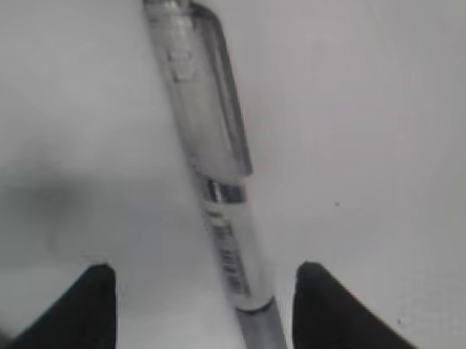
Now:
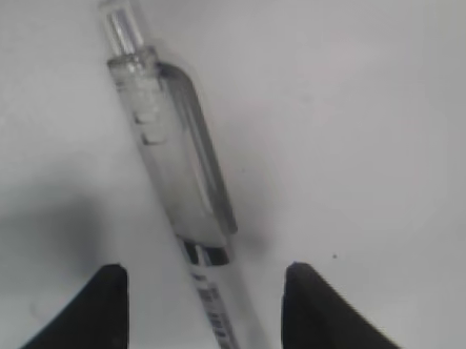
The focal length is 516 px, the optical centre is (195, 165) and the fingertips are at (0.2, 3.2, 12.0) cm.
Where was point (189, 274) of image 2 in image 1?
[202, 213]
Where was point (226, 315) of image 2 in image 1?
[238, 253]
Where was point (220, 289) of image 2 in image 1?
[234, 227]
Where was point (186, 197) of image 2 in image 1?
[208, 135]
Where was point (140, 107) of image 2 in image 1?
[173, 45]
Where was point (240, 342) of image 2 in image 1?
[249, 278]
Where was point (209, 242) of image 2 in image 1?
[227, 181]
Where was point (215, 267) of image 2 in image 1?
[231, 205]
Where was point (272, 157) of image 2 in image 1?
[288, 104]
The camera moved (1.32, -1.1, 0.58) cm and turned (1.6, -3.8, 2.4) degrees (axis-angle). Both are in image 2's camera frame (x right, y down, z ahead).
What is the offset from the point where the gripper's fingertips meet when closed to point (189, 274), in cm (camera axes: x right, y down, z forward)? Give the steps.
Match in image 1: (202, 213)
Lens distortion: small
Corrected for the turn = (202, 213) rotated by (-1.6, 3.8, -2.4) degrees = (239, 227)
Parallax in x = 239 - 189 = 50 px
Pixels from centre = 239 - 195 = 44 px
Depth = (focal length · move right - pixels from centre · move ahead) / parallax = (516 · 1.32 - 44 · 0.58) / 50 = (681.12 - 25.52) / 50 = 655.6 / 50 = 13.1 cm
Right of the camera = (x - centre x) · depth / focal length = (189 - 195) · 13.1 / 516 = -0.2 cm
Down from the camera = (y - centre y) · depth / focal length = (274 - 165) · 13.1 / 516 = 2.8 cm
Offset = (right, down, depth) - fingertips = (-0.2, 2.8, 13.1) - (0.2, 3.2, 12.0) = (-0.4, -0.4, 1.1) cm
Between the fingers? maybe
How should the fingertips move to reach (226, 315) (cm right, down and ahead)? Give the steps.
Match in image 1: (238, 253)
Lens distortion: small
Corrected for the turn = (238, 253) rotated by (-1.6, 3.8, -2.4) degrees = (277, 266)
Parallax in x = 277 - 226 = 51 px
Pixels from centre = 277 - 195 = 82 px
Depth = (focal length · move right - pixels from centre · move ahead) / parallax = (516 · 1.32 - 82 · 0.58) / 51 = (681.12 - 47.56) / 51 = 633.56 / 51 = 12.4 cm
Right of the camera = (x - centre x) · depth / focal length = (226 - 195) · 12.4 / 516 = 0.7 cm
Down from the camera = (y - centre y) · depth / focal length = (315 - 165) · 12.4 / 516 = 3.6 cm
Offset = (right, down, depth) - fingertips = (0.7, 3.6, 12.4) - (0.2, 3.2, 12.0) = (0.5, 0.4, 0.4) cm
Between the fingers? yes
